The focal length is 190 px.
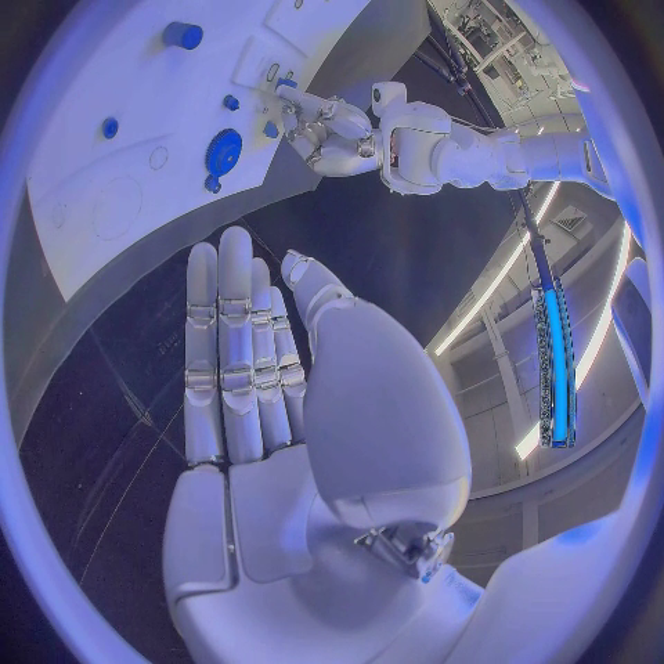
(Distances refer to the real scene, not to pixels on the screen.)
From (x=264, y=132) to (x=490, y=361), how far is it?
114.29 inches

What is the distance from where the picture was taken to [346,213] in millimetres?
907

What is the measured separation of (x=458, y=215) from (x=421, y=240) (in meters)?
0.252

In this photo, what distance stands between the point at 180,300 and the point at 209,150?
2.138 feet

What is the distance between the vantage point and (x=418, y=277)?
1.001 metres

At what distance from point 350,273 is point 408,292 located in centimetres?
36.7

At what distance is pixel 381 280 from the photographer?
106.0 centimetres

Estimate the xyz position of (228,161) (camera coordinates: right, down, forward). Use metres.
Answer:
(-0.136, -0.194, 0.202)

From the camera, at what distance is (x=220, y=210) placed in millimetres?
304

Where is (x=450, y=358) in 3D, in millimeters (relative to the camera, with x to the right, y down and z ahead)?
(1915, 332, 2467)

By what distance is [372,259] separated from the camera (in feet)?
3.321

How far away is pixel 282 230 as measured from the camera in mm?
1016

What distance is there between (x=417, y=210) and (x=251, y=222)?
3.113ft

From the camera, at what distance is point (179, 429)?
53.7 cm

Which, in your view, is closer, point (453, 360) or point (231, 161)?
point (231, 161)

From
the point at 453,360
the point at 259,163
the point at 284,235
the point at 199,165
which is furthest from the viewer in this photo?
the point at 453,360

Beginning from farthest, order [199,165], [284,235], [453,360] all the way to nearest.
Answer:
1. [453,360]
2. [284,235]
3. [199,165]

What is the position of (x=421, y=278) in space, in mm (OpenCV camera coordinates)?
(568, -251, 1001)

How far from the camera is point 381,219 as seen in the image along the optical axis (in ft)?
2.943

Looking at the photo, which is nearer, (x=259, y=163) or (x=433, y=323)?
(x=259, y=163)

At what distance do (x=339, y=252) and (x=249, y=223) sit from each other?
1.855 ft

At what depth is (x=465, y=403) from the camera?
1.999 meters

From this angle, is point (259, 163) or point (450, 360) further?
point (450, 360)
